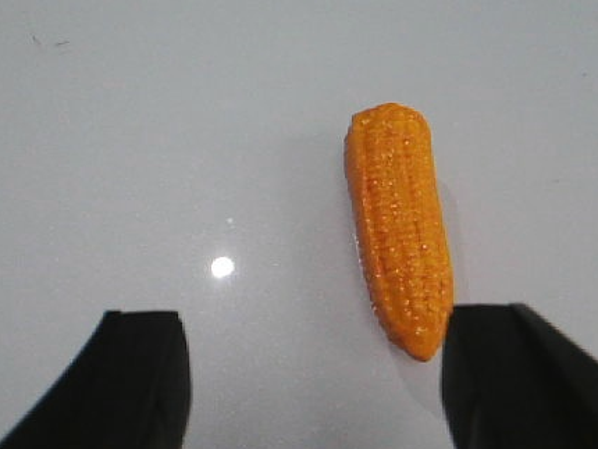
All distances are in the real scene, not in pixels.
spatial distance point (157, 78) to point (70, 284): 6.1 inches.
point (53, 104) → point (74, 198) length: 3.3 inches.
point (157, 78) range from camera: 17.6 inches.
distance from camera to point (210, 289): 13.9 inches.
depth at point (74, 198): 15.6 inches.
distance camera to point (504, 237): 13.8 inches.
